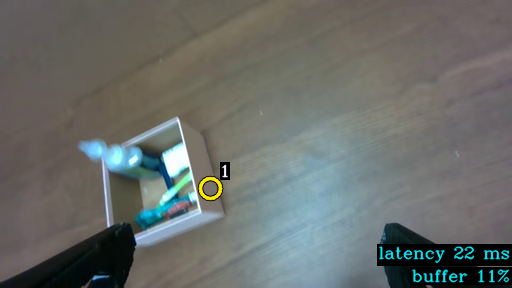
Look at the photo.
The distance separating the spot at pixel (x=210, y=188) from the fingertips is 417 mm.
